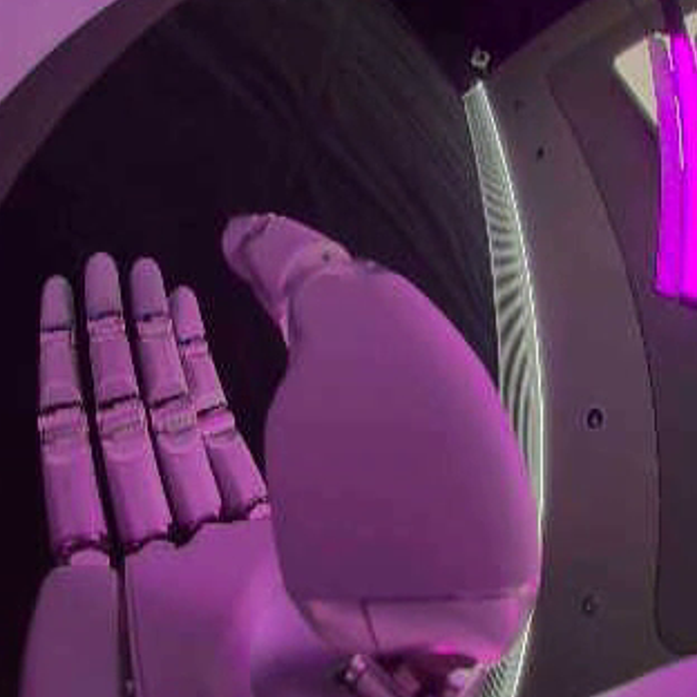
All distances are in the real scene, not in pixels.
How distant is pixel (x=494, y=182) from pixel (x=530, y=173)? Answer in a sentence. Pixel (x=530, y=173) and pixel (x=494, y=182) sit about 0.9 ft from each other.
Which one is more distant from the lens: pixel (x=514, y=244) or pixel (x=497, y=79)? Answer in a sentence. As for pixel (x=514, y=244) and pixel (x=497, y=79), the farther away is pixel (x=497, y=79).
I need the actual distance from pixel (x=514, y=244) to pixel (x=497, y=79), not the on-screen one. Answer in a sentence. From pixel (x=514, y=244) to pixel (x=497, y=79) it is 4.9 ft.
Need depth of pixel (x=519, y=228) from the camera. Answer in a sentence. The camera sees pixel (x=519, y=228) at a depth of 5.9 ft.
So which is further, pixel (x=530, y=173) or pixel (x=528, y=396)? Answer in a sentence. Of pixel (x=530, y=173) and pixel (x=528, y=396), the more remote from the camera is pixel (x=530, y=173).
